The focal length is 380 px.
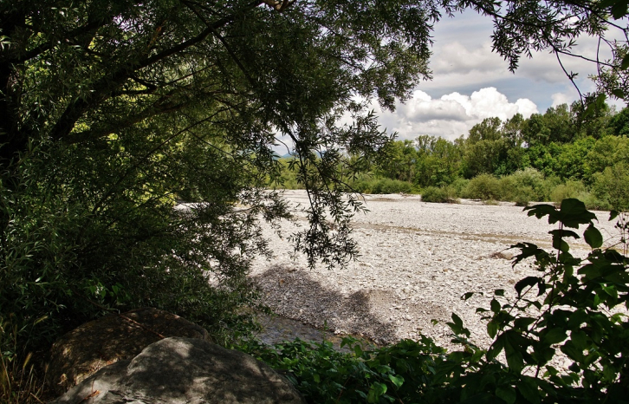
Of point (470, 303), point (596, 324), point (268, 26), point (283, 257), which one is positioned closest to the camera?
point (596, 324)

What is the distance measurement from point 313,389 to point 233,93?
216 centimetres

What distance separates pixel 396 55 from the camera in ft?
16.0

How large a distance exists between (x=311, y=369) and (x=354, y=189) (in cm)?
130

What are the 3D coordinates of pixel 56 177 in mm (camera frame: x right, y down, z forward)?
(-1842, -176, 2743)

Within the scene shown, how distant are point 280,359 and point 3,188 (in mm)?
2423

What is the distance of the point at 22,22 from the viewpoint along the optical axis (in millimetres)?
2525

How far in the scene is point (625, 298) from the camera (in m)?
1.21

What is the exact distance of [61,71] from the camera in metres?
2.15

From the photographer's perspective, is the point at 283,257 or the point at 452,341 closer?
the point at 452,341

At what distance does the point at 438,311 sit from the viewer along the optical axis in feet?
23.0

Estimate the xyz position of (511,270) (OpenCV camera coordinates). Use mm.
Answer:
(4493, 1570, 8722)

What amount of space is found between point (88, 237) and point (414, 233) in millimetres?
11218

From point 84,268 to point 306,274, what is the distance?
677 centimetres

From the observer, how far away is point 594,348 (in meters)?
1.45

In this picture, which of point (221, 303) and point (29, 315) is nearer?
point (29, 315)

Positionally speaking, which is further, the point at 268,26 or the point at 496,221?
the point at 496,221

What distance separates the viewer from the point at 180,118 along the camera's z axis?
4.55 m

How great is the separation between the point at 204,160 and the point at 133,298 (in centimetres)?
150

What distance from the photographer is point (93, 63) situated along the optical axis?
7.72 feet

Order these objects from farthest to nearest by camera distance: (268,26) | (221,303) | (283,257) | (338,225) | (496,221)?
(496,221)
(283,257)
(221,303)
(338,225)
(268,26)

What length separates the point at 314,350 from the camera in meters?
3.88

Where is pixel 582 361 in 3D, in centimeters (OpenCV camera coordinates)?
(86, 51, 122)
